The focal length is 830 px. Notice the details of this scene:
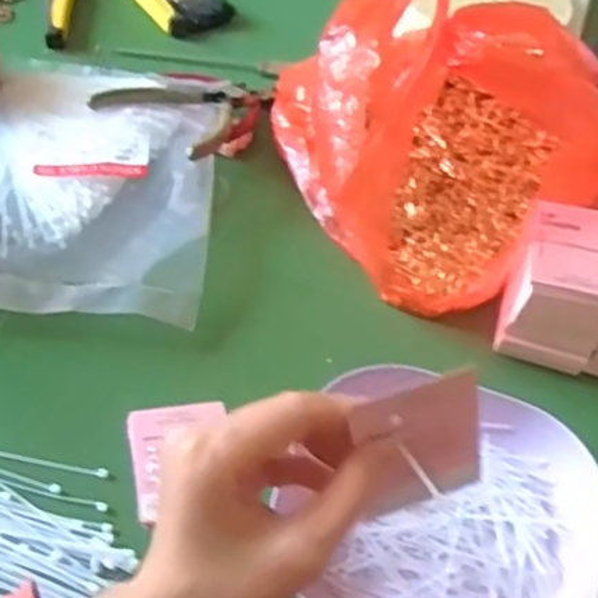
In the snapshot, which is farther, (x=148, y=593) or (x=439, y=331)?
(x=439, y=331)

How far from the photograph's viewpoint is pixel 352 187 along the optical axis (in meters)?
0.46

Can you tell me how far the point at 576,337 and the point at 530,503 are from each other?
0.317 feet

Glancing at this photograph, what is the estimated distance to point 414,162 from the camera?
56.5 centimetres

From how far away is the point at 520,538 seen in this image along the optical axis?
39.6 centimetres

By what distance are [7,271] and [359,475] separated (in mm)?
276

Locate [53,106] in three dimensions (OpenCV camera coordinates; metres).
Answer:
(-0.164, -0.128, 0.556)

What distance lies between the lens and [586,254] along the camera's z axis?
44.7 cm

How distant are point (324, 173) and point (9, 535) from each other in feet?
0.92

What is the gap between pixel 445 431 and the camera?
30.4cm

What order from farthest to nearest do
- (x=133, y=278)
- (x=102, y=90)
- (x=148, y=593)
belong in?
1. (x=102, y=90)
2. (x=133, y=278)
3. (x=148, y=593)

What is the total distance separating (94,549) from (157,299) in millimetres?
146

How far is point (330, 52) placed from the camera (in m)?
0.51

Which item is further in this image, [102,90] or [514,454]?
[102,90]

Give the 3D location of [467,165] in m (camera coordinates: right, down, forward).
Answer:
(0.112, -0.089, 0.571)

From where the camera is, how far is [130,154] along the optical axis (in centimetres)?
51.6

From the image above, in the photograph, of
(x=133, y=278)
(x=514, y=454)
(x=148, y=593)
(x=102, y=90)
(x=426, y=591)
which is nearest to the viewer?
(x=148, y=593)

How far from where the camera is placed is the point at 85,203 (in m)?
0.50

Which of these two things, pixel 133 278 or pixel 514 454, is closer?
pixel 514 454

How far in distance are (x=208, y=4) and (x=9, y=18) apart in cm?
15.6

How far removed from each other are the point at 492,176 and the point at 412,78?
180mm

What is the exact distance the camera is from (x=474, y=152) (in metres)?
0.58

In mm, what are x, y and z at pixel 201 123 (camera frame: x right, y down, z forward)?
(-65, -117, 562)
